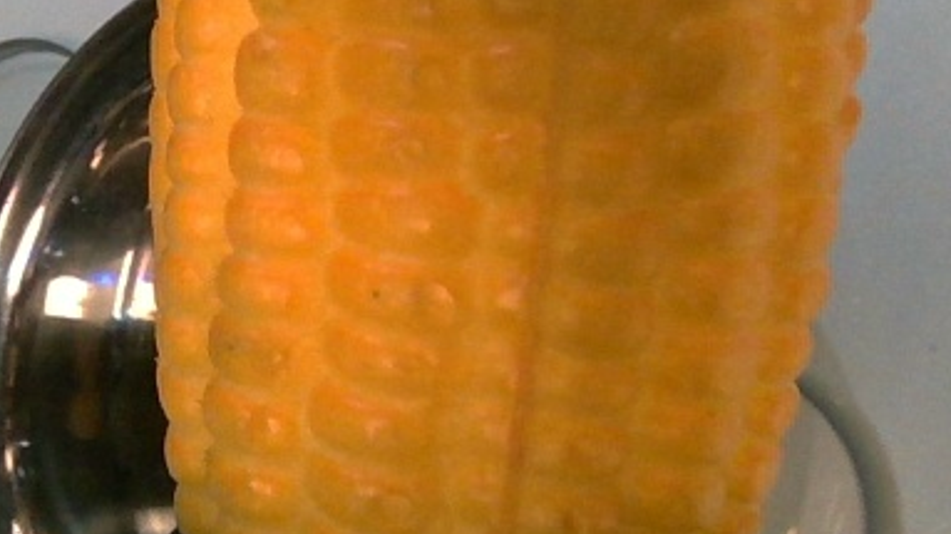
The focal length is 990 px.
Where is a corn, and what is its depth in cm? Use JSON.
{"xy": [515, 1], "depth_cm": 6.0}
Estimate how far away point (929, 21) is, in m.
0.301
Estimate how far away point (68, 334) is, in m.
0.332
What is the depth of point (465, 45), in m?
0.060
